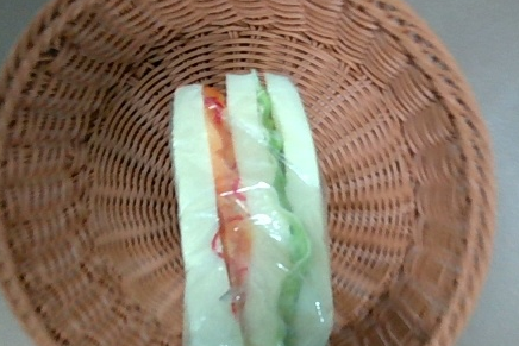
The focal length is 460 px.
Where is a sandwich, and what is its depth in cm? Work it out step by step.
Pixel: (254, 238)
Endpoints: (185, 267), (329, 258)
Size in pixels = √((329 − 185)² + (267 − 258)²) = 144 px
True size ≈ 3.8 cm
Distance from the camera = focal length × true size ÷ size in pixels = 460 × 3.8 ÷ 144 = 12.1 cm
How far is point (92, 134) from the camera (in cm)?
29.6
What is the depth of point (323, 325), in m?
0.12
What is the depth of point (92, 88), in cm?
28.0
